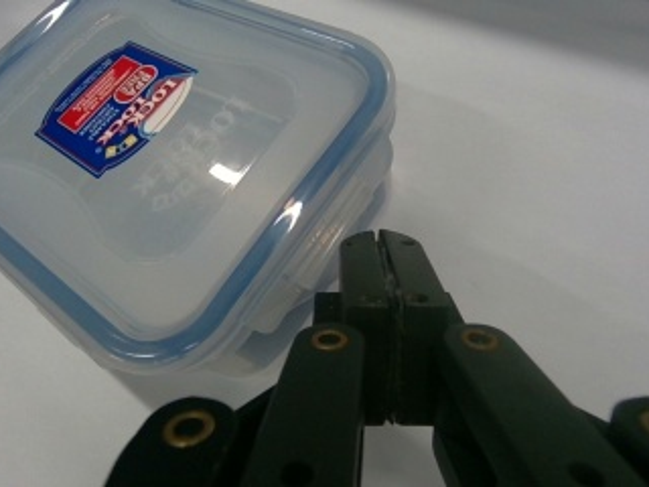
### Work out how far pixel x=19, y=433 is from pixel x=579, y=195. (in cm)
about 18.9 cm

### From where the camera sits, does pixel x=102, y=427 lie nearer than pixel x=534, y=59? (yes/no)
yes

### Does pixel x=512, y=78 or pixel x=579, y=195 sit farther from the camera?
pixel x=512, y=78

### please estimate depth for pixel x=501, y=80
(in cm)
about 15.7 cm

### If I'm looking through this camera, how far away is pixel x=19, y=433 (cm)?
about 14.1 cm

